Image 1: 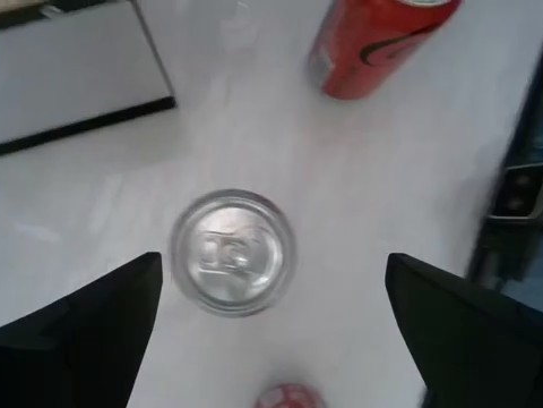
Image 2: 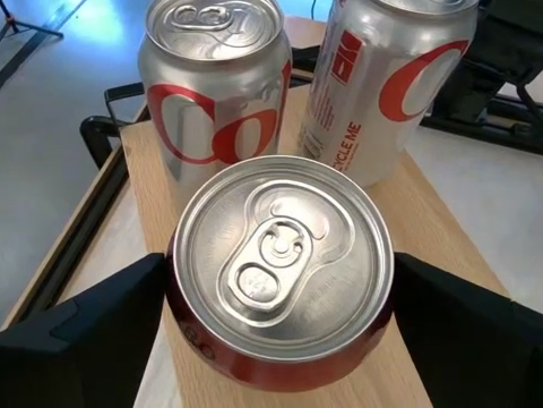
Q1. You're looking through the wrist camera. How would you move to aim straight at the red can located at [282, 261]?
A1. 0 cm to the right / 1 cm up

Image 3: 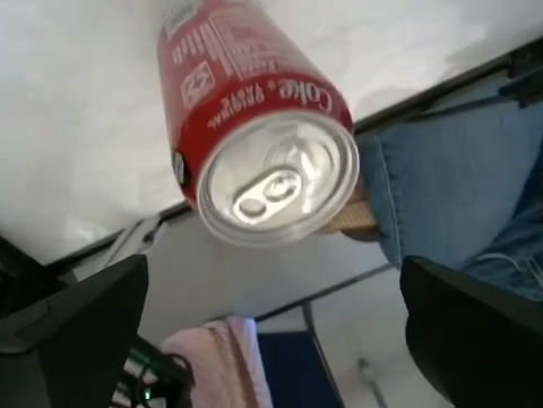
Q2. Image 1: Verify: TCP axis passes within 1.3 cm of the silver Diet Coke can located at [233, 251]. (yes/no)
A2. no

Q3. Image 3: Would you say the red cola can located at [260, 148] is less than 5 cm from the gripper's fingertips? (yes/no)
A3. yes

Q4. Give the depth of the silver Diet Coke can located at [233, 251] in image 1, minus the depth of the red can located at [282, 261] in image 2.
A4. 8 cm

